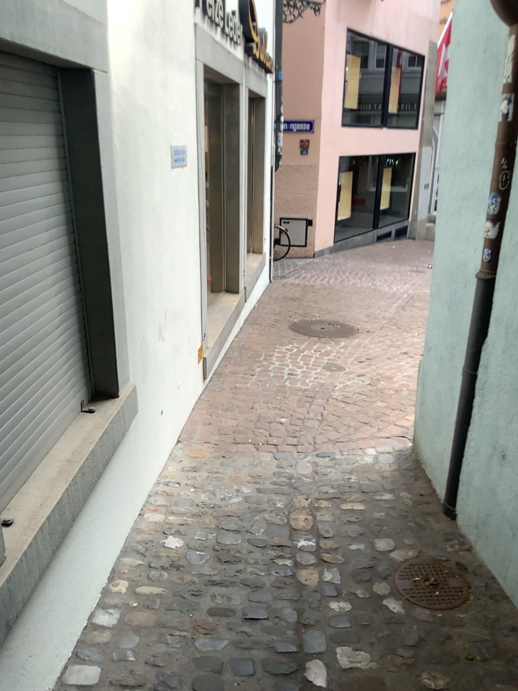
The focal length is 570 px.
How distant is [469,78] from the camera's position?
2.25 m

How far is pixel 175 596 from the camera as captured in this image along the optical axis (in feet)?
6.84

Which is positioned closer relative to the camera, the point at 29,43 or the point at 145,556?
the point at 29,43

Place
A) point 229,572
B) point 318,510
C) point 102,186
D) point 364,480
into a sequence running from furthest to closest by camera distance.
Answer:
point 364,480 > point 318,510 > point 229,572 > point 102,186

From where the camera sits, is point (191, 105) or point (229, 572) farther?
point (191, 105)

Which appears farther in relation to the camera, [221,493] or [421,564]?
[221,493]

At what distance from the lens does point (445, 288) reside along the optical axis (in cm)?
273

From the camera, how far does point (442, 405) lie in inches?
111

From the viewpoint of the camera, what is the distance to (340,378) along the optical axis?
4414 millimetres

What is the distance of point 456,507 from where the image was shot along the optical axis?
2555mm

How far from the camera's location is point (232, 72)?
4.44 meters

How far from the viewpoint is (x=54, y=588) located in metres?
1.62

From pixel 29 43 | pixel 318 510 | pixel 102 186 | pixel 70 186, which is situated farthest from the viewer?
pixel 318 510

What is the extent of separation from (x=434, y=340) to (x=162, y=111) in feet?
5.70

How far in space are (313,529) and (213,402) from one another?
1528 mm

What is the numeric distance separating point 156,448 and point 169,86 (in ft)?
5.86

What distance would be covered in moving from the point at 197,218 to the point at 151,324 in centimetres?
126

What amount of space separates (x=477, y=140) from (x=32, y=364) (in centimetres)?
189

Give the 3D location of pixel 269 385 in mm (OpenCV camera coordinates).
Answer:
(87, 353, 4219)

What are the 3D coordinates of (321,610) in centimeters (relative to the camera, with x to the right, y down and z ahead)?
(23, 98, 206)

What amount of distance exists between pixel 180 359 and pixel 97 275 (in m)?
1.31

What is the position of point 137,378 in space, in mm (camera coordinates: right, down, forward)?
(-521, 173, 2486)

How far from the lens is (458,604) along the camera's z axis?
6.82 feet
